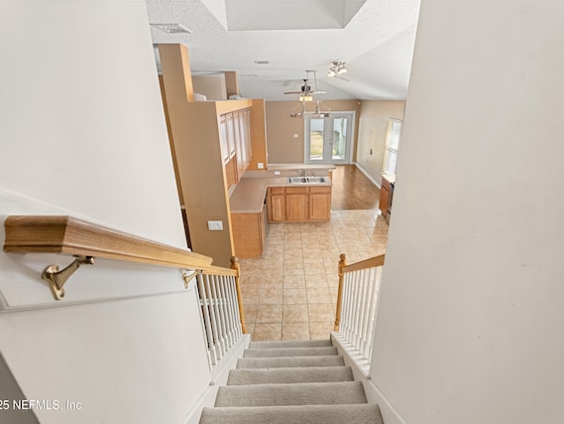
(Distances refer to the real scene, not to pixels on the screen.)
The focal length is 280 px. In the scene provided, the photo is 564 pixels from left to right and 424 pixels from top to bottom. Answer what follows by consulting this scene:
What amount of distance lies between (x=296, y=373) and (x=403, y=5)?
7.82 feet

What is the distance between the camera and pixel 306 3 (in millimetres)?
2050

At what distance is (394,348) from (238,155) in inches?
149

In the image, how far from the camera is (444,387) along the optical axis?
0.85m

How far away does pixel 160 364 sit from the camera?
101 centimetres

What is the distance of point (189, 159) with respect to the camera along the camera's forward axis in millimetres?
3273

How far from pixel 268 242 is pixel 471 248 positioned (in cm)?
486

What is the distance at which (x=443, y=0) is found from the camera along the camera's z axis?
77cm

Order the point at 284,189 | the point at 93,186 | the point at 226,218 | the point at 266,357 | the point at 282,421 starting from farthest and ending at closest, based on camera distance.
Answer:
the point at 284,189
the point at 226,218
the point at 266,357
the point at 282,421
the point at 93,186

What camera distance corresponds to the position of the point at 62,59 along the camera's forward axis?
63 centimetres

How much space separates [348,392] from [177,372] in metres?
0.98

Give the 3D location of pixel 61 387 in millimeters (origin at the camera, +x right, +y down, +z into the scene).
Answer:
(-439, 350, 581)

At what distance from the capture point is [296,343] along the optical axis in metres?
2.90

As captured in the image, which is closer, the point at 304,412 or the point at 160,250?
the point at 160,250

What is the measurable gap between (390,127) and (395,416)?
716 cm

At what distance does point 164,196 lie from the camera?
1085mm

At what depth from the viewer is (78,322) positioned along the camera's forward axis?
0.64 m

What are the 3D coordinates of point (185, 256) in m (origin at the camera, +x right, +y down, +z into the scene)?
(-0.38, 0.18, 1.14)

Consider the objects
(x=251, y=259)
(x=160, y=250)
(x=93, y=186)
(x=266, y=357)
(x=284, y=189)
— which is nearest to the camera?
(x=93, y=186)

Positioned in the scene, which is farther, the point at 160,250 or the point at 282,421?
the point at 282,421

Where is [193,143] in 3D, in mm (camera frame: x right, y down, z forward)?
(-983, -765, 3205)

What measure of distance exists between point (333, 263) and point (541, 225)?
14.1ft

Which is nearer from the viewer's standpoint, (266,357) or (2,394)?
(2,394)
